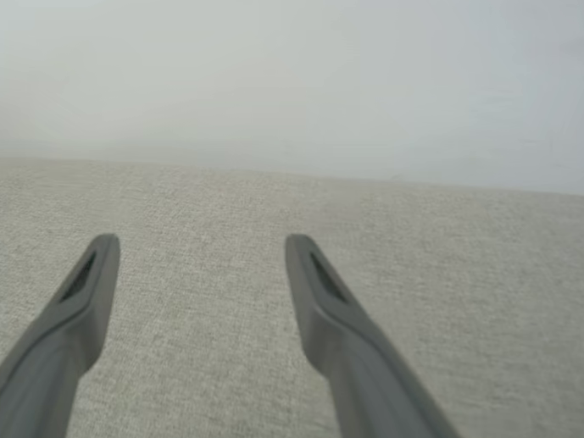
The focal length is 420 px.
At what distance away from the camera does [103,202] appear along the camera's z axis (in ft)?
0.965

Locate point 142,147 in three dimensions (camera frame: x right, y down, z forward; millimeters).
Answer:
(-205, -101, 548)

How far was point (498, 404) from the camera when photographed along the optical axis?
182 millimetres

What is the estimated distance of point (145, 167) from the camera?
37.2 centimetres

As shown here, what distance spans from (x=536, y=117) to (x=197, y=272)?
0.418 metres

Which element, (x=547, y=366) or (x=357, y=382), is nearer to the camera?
(x=357, y=382)

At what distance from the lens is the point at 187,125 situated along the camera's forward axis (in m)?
0.525

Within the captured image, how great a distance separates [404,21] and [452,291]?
1.037 feet

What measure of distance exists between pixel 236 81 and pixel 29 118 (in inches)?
12.63

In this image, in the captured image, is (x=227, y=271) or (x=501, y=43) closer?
(x=227, y=271)

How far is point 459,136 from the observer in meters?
0.506

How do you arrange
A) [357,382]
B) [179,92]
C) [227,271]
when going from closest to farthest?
[357,382]
[227,271]
[179,92]

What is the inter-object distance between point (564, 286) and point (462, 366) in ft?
0.289

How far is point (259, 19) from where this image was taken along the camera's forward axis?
451mm

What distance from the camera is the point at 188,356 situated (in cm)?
18.4

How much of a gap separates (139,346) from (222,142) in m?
0.384

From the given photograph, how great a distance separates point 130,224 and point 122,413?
0.463 ft

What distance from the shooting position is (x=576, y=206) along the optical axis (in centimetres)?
33.2

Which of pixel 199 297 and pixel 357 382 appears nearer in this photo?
pixel 357 382

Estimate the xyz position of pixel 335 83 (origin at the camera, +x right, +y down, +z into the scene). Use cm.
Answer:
(4.5, -15.1, 48.3)

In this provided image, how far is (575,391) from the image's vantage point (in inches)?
7.51

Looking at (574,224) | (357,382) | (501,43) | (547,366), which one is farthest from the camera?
(501,43)

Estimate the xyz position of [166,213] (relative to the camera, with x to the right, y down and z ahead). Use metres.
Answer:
(-0.089, -0.004, 0.284)
